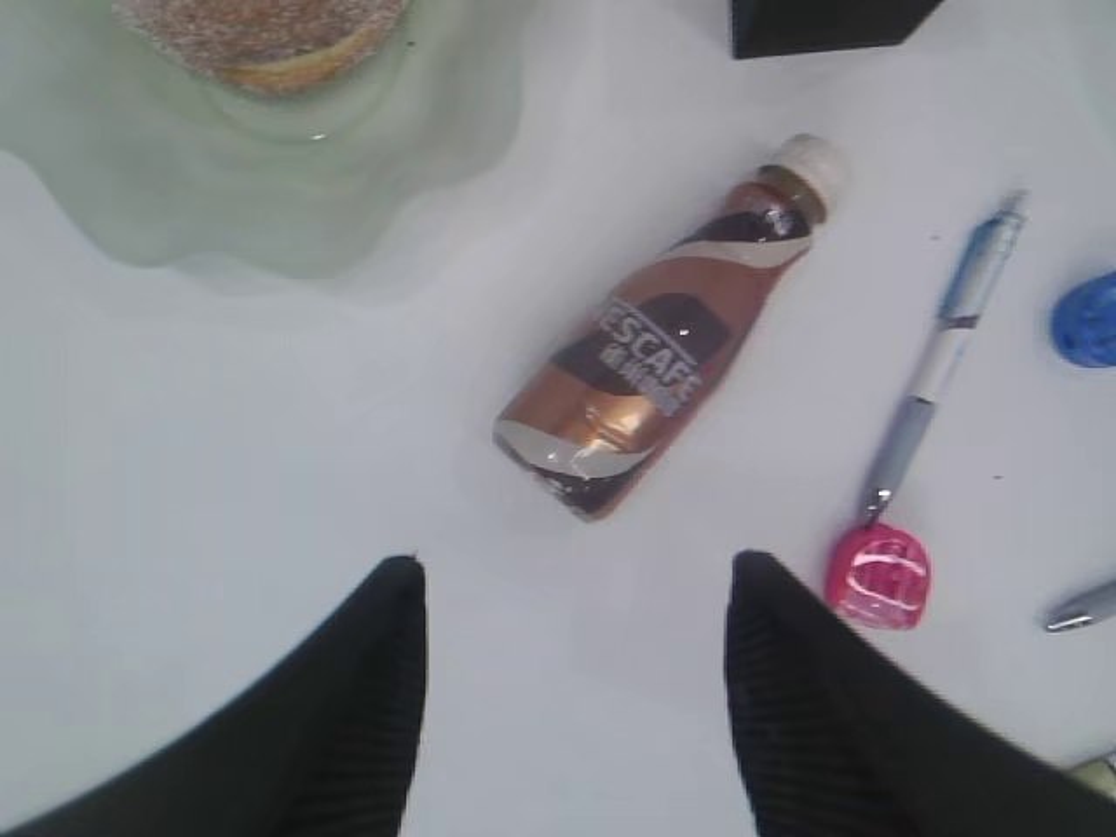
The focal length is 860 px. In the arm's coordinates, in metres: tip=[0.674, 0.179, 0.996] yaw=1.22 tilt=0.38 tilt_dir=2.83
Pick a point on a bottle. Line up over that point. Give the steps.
Bottle: pixel (618, 393)
Spot straight below the gripper: (575, 484)
Error right in the image: about 0.015 m
Error up in the image: about 0.032 m
Image right, in the arm's axes = (cos(yaw), sin(yaw)) = (cos(1.22), sin(1.22)) = (0.344, 0.939)
Image up, in the arm's axes = (-sin(yaw), cos(yaw)) = (-0.939, 0.344)
Move = error right * image right + error up * image up = 0.015 * (0.344, 0.939) + 0.032 * (-0.939, 0.344) = (-0.025, 0.025) m
New position = tip + move = (0.674, 0.179) + (-0.025, 0.025) = (0.649, 0.204) m
Distance to move = sqrt((-0.025)^2 + 0.025^2) = 0.035 m
Lined up before moving (within 0.02 m)? 0.035 >= 0.02, so no
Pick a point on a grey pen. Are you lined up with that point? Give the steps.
Grey pen: pixel (994, 239)
Spot straight below the gripper: (575, 484)
Error right in the image: about 0.169 m
Error up in the image: about 0.096 m
Image right, in the arm's axes = (cos(yaw), sin(yaw)) = (cos(1.22), sin(1.22)) = (0.344, 0.939)
Image up, in the arm's axes = (-sin(yaw), cos(yaw)) = (-0.939, 0.344)
Move = error right * image right + error up * image up = 0.169 * (0.344, 0.939) + 0.096 * (-0.939, 0.344) = (-0.032, 0.192) m
New position = tip + move = (0.674, 0.179) + (-0.032, 0.192) = (0.642, 0.371) m
Distance to move = sqrt((-0.032)^2 + 0.192^2) = 0.195 m
Lined up (within 0.02 m)? 0.195 >= 0.02, so no
